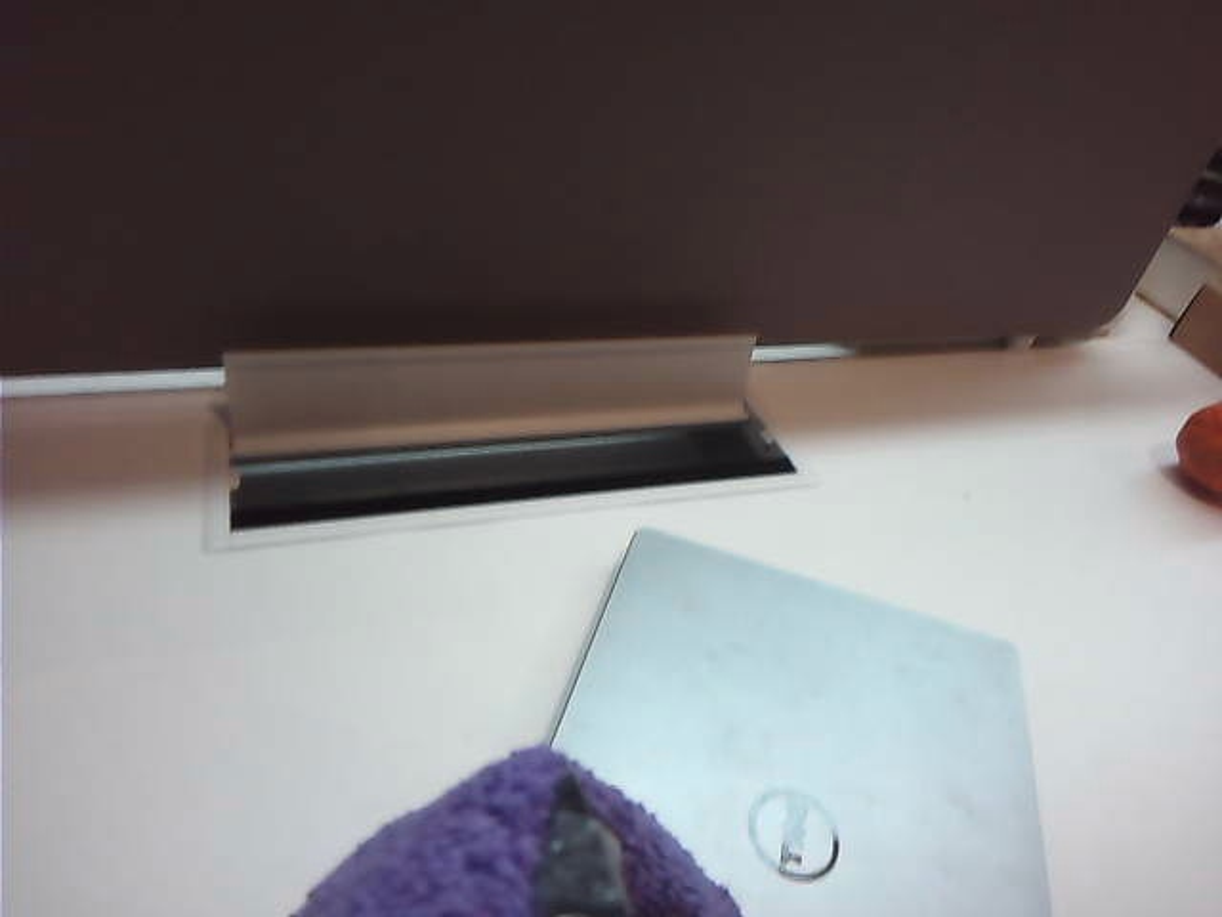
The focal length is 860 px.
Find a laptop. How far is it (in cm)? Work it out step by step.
Location: (825, 740)
Opposite edges: (575, 682), (1039, 830)
Apparent span = sqrt((1039 - 575)^2 + (830 - 682)^2) = 487 px
Actual span: about 23.0 cm
Distance = focal length * actual span / apparent span = 860 * 23.0 / 487 = 40.6 cm
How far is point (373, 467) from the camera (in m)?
0.576
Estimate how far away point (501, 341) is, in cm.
65.0
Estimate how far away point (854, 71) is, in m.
0.590
